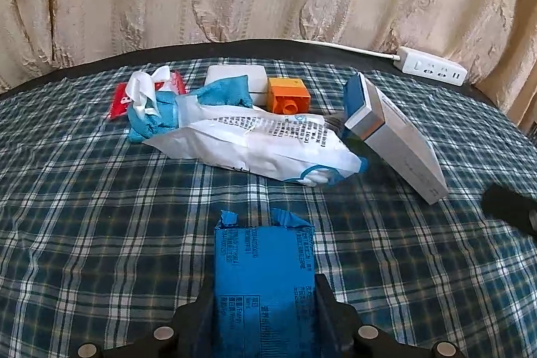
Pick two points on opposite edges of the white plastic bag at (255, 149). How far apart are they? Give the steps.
Real span ≈ 3.8 cm
Edges: (251, 172), (263, 113)
Span in the image = √((263 − 251)² + (172 − 113)²) = 60 px
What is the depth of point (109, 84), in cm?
27.8
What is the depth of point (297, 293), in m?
0.103
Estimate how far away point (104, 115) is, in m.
0.231
